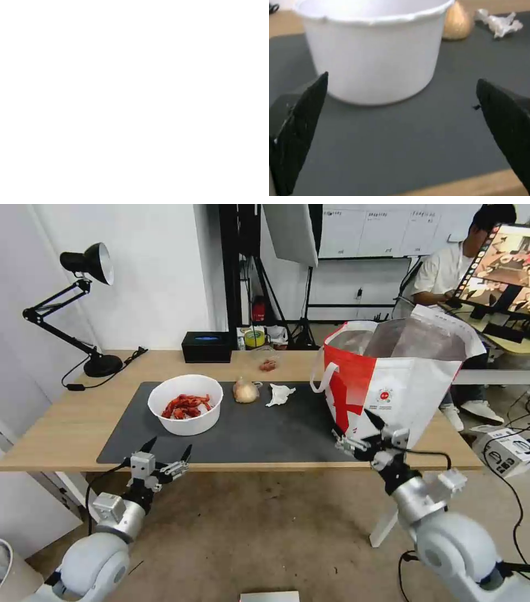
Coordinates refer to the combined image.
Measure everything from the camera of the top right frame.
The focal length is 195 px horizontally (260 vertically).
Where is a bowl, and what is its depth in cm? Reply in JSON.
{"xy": [375, 39], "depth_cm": 20.9}
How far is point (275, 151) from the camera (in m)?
0.077
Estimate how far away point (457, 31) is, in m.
0.404
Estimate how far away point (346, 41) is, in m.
0.213
